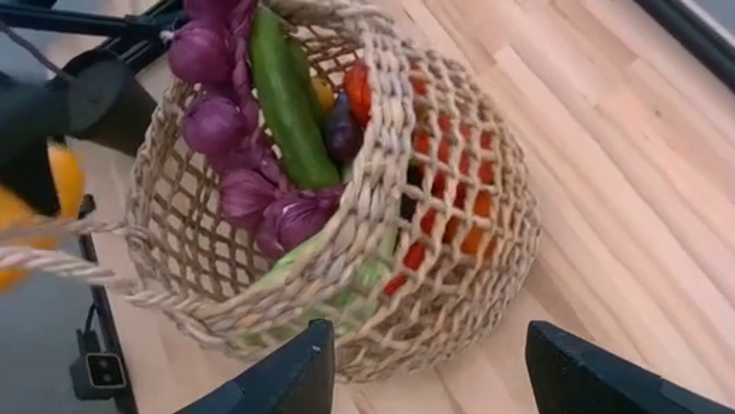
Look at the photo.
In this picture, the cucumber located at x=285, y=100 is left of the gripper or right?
Left, that's it.
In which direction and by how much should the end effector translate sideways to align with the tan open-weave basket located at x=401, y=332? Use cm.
That's 0.4 cm left.
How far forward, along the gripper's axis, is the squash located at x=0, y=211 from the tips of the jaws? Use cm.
Around 20.4 cm forward.
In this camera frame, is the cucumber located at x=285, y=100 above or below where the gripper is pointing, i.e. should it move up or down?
Looks like up.
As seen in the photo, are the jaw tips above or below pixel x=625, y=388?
In the photo, the jaw tips are above pixel x=625, y=388.
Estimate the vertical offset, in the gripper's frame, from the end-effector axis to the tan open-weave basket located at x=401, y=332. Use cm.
Move 10.3 cm down.
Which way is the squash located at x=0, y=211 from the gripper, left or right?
Looks like left.
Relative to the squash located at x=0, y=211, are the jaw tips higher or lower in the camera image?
The jaw tips are lower in the camera image.
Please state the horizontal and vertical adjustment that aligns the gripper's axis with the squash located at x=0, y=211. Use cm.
Go 27.6 cm left and 2.3 cm down.
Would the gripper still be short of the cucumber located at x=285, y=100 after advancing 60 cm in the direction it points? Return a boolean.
False
